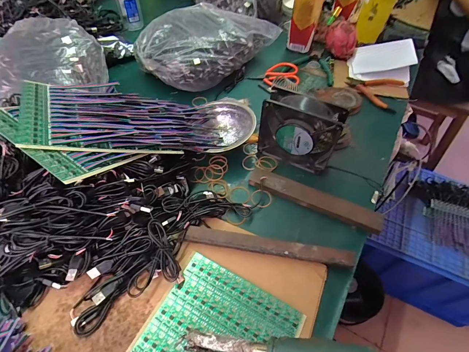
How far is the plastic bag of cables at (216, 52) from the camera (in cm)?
60.5
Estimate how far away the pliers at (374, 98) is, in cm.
57.2
